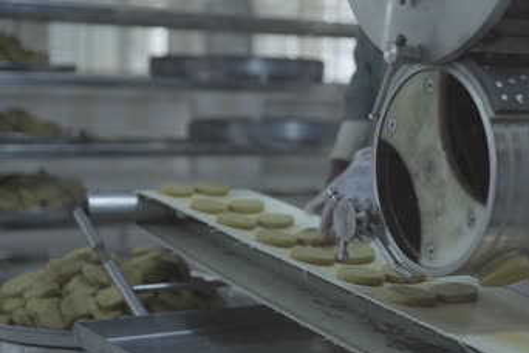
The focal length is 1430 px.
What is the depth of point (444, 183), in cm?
193.3
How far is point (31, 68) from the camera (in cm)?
407.8
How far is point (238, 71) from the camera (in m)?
4.470
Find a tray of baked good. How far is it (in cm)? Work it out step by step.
Location: (237, 68)
Edge pixels: (150, 67), (322, 71)
Size in pixels = sqrt((322 - 150)^2 + (71 - 67)^2) = 172 px
True size: about 53.5 cm
Depth = focal length * true size / size in pixels = 1430 * 53.5 / 172 = 444.8 cm
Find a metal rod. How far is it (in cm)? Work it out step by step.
Location: (109, 262)
Edge pixels: (75, 209), (141, 315)
Size in pixels = sqrt((141 - 75)^2 + (315 - 209)^2) = 125 px
True size: about 21.9 cm
Depth = focal length * true size / size in pixels = 1430 * 21.9 / 125 = 250.5 cm
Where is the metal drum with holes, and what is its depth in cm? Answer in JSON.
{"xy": [505, 160], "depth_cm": 179.3}
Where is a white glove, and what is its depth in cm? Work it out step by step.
Location: (347, 189)
Edge pixels: (319, 229), (372, 152)
Size in pixels = sqrt((372 - 319)^2 + (229 - 152)^2) = 93 px
True size: about 14.8 cm
Depth = focal length * true size / size in pixels = 1430 * 14.8 / 93 = 227.6 cm
